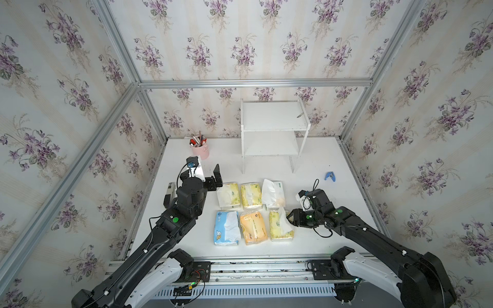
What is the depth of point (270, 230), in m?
0.815
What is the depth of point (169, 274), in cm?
58.3
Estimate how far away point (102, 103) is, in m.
0.747
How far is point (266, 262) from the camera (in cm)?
78.2
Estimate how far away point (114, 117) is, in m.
0.755
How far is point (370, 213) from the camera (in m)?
0.929
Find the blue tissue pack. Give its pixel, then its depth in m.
(227, 230), 0.793 m
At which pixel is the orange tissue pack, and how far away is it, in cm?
(252, 223), 84.1 cm
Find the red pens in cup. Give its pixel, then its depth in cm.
(196, 141), 107.1 cm
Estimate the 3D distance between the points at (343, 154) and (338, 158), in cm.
5.6
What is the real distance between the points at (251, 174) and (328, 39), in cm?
74.2
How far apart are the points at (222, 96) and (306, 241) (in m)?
0.844
